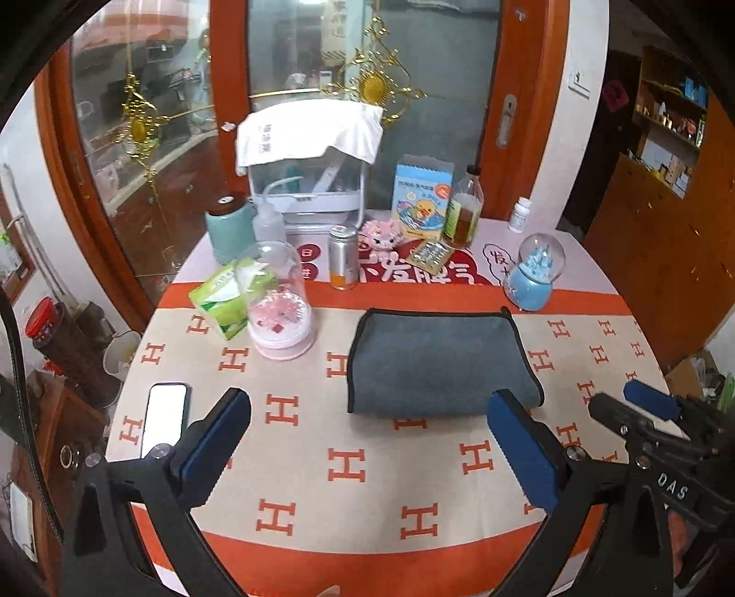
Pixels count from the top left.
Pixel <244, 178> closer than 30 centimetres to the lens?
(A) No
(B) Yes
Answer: A
